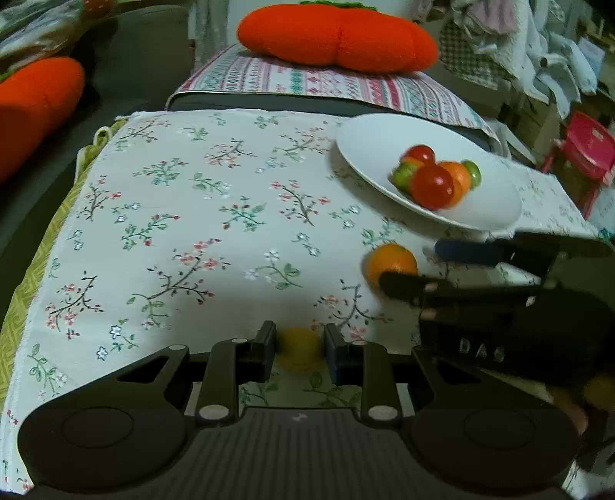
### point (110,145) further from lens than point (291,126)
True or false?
False

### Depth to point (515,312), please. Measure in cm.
8.5 cm

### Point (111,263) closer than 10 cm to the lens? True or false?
False

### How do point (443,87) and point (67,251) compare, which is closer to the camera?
Point (67,251)

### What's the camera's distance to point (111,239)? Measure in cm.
20.1 cm

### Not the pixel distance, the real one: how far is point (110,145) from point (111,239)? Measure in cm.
14.0 cm

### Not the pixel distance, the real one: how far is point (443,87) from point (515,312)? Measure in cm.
52.6 cm

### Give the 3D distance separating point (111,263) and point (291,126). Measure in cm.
25.9 cm

